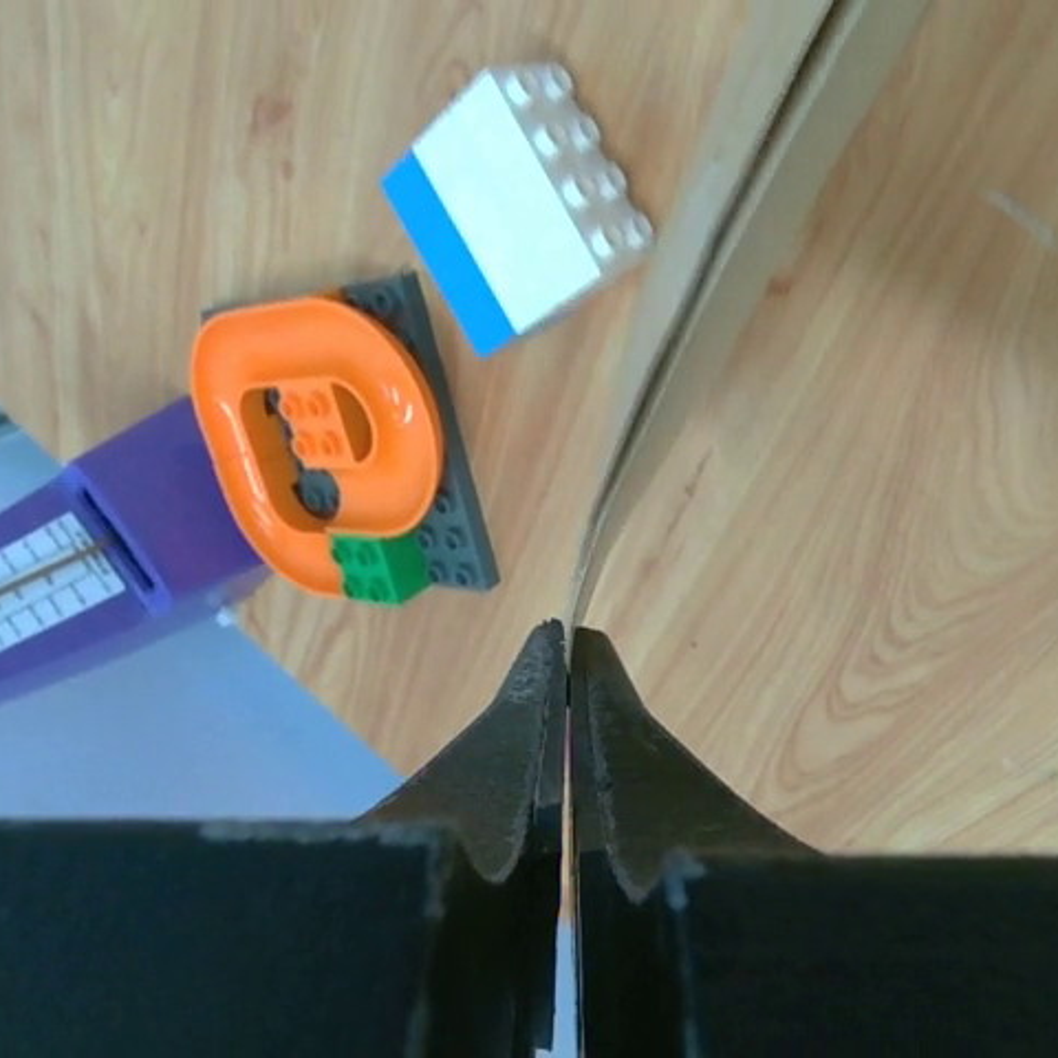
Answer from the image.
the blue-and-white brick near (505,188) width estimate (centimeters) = 6.4
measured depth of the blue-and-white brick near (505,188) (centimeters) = 27.3
